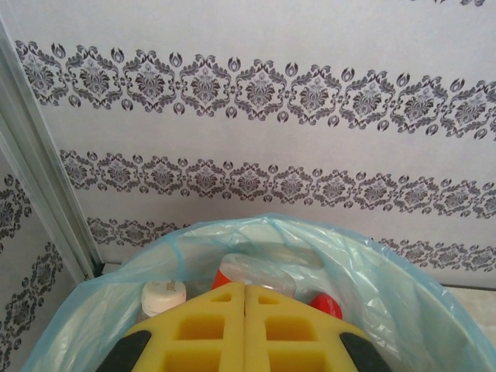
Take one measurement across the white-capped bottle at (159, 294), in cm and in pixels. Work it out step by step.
Actual size ≈ 3.4 cm
Opposite edges: (141, 303), (184, 284)
Apparent size = √((184 - 141)² + (303 - 284)²) = 47 px
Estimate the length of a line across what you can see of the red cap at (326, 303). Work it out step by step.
Actual size ≈ 2.5 cm
Opposite edges: (315, 298), (341, 310)
Apparent size = √((341 - 315)² + (310 - 298)²) = 29 px
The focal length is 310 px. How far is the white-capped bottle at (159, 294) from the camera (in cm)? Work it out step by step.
Depth = focal length · actual size / apparent size = 310 · 3.4 / 47 = 22.4 cm
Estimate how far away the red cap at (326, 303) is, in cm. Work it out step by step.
Depth = focal length · actual size / apparent size = 310 · 2.5 / 29 = 26.7 cm
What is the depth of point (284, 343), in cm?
6.0
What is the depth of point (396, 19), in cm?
28.2
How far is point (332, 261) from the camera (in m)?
0.256
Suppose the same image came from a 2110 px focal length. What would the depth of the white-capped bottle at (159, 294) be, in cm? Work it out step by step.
Depth = focal length · actual size / apparent size = 2110 · 3.4 / 47 = 152.6 cm
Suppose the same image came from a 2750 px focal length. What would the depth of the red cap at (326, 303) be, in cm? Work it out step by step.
Depth = focal length · actual size / apparent size = 2750 · 2.5 / 29 = 237.1 cm
